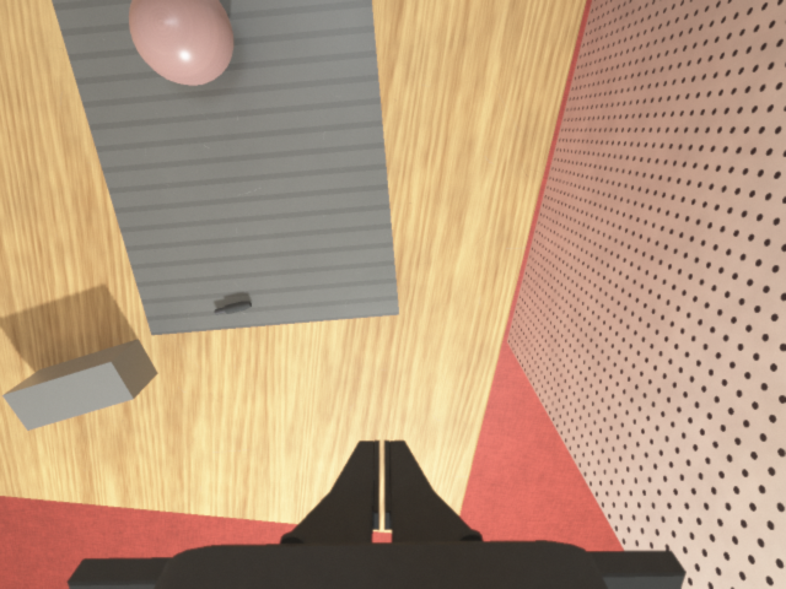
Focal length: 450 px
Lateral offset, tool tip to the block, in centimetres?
27 to the left
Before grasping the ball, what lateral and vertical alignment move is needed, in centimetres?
13 to the left, 15 up
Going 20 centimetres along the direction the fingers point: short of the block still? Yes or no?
yes
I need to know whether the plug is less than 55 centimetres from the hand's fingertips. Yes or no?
yes
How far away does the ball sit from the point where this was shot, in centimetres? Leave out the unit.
29
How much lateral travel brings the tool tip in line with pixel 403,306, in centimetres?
2 to the right
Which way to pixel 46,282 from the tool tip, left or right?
left
